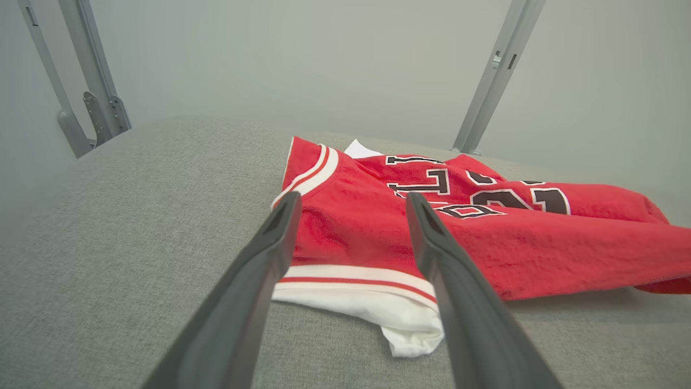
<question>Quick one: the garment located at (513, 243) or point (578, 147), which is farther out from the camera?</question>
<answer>Point (578, 147)</answer>
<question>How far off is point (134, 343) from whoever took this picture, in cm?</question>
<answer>About 15.7 centimeters</answer>
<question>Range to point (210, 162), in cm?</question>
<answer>About 31.0 centimeters</answer>
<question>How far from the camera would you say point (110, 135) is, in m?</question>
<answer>About 0.753 meters</answer>
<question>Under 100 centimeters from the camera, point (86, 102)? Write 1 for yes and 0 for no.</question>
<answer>1</answer>
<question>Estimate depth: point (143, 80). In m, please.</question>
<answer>About 0.687 meters</answer>
